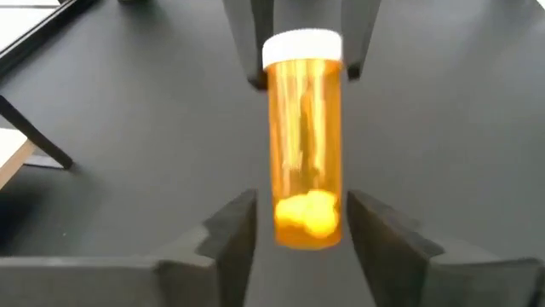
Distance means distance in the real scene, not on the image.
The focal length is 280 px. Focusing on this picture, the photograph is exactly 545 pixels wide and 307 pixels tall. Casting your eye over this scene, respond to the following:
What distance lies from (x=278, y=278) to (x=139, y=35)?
40.8 cm

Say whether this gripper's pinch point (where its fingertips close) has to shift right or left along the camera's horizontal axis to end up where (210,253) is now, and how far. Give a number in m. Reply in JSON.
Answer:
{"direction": "left", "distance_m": 0.024}

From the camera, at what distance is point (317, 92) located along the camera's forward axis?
0.08 m

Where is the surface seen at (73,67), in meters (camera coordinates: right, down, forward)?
(-0.277, -0.122, 0.376)

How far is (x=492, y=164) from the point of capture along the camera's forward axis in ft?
0.74

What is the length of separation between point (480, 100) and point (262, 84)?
0.909ft

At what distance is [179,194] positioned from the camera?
0.24m

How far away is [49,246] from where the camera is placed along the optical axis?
0.22 m

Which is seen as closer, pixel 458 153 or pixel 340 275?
pixel 340 275

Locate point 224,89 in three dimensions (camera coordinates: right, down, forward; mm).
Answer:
(-58, -78, 319)

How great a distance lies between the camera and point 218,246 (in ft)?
0.21

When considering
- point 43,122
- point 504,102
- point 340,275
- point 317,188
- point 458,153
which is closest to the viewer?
point 317,188

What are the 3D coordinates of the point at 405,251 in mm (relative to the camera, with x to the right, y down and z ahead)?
(31, 22, 64)

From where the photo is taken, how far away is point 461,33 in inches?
13.54

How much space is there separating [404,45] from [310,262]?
290 mm

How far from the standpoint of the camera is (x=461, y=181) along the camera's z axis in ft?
0.72

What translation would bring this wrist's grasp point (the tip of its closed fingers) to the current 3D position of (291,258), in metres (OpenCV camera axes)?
(0.002, 0.053, 0.086)

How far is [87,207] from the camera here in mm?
237

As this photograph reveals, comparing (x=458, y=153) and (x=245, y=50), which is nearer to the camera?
(x=245, y=50)

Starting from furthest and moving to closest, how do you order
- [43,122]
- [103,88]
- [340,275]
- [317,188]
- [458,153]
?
1. [103,88]
2. [43,122]
3. [458,153]
4. [340,275]
5. [317,188]

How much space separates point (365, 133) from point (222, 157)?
0.446 ft

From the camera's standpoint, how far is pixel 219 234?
0.225 feet

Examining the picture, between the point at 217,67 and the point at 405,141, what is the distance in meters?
0.23

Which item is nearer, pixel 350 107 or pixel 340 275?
pixel 340 275

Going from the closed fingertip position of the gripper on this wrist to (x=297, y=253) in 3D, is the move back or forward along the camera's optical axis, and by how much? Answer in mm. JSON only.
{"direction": "forward", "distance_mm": 88}

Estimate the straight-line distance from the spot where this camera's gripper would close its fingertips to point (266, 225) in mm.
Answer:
110

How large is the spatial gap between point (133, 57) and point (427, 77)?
1.229ft
